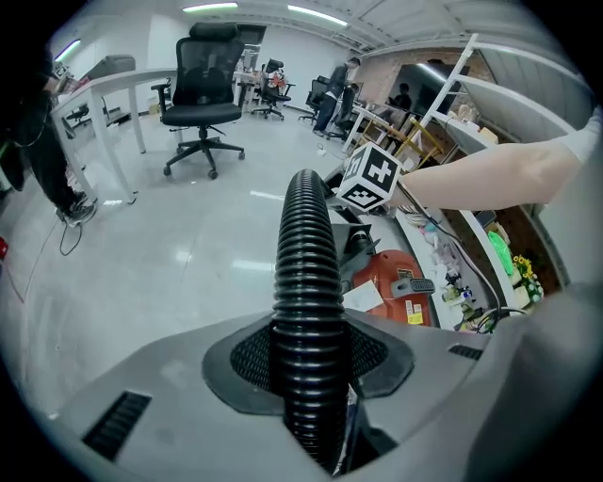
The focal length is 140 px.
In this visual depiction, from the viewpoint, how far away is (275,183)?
1.060 m

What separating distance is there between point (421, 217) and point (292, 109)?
4.961 m

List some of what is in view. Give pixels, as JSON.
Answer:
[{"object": "hose", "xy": [303, 312]}, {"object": "office chair", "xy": [200, 89]}]

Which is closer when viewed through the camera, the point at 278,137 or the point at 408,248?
the point at 408,248

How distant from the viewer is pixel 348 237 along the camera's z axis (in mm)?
402

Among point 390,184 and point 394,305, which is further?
point 394,305

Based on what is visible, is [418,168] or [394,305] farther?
[418,168]

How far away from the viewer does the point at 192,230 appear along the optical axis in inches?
25.23

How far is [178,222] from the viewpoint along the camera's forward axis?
2.076ft

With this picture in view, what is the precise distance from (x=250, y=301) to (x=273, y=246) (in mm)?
304

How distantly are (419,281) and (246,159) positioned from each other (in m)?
1.444

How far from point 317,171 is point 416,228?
1.075m

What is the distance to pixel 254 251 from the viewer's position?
69.4 cm

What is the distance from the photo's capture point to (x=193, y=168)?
891mm

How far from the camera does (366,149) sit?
175 mm

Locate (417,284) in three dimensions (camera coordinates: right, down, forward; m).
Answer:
(0.236, 0.093, 0.249)

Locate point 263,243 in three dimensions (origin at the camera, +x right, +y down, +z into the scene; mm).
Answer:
(-221, 15, 737)

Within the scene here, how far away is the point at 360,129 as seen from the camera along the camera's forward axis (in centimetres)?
203.5
